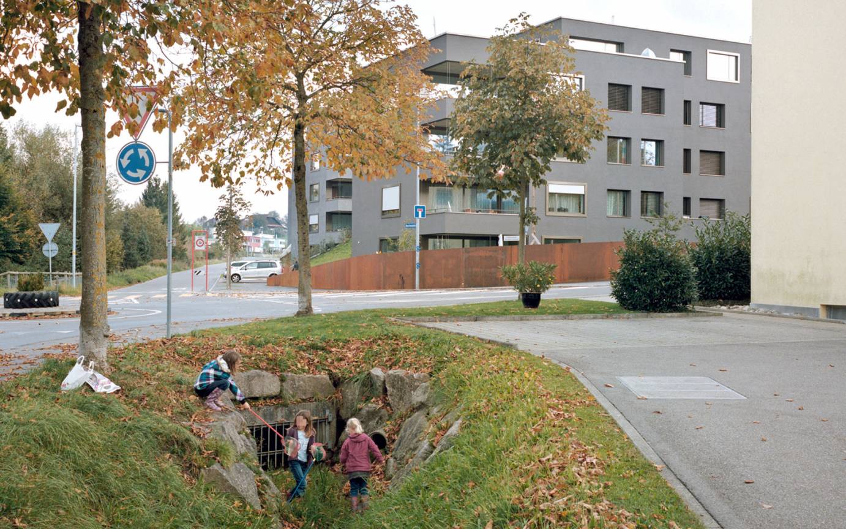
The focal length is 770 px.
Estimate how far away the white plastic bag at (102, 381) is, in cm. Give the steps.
Edge pixels: (90, 372), (119, 390)
True span ~ 33.1 cm
Apparent span = sqrt((119 - 90)**2 + (390 - 372)**2) = 34 px
Depth = focal length * true span / apparent span = 770 * 33.1 / 34 = 749.6 cm
